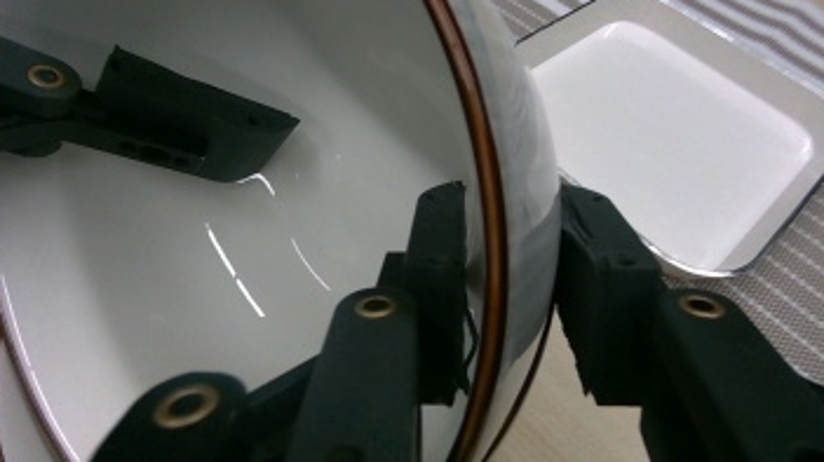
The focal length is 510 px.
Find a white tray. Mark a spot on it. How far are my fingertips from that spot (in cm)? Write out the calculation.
Where the fingertips would meet: at (506, 221), depth ≈ 11.2 cm
White tray: at (696, 134), depth ≈ 26.1 cm
Ahead = object depth − fingertip depth = 26.1 − 11.2 = 14.9 cm
Right of the fingertips ≈ 10.9 cm
Down from the fingertips ≈ -3.6 cm
Distance = √(ahead² + right² + down²) = √(14.9² + 10.9² + (-3.6)²) = 18.8 cm
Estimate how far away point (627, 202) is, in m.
0.232
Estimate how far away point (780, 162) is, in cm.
25.5
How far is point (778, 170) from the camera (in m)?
0.252
